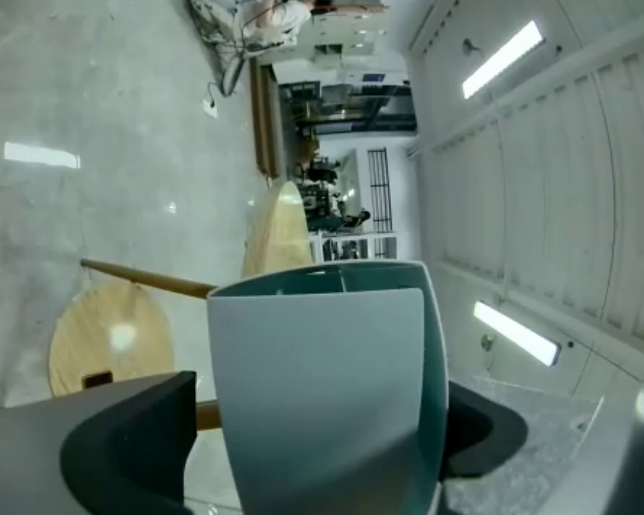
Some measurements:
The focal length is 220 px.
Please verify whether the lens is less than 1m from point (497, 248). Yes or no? No.
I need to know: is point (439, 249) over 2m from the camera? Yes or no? Yes.
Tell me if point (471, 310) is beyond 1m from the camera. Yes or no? Yes.
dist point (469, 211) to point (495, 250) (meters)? 0.74
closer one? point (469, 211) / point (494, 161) point (494, 161)
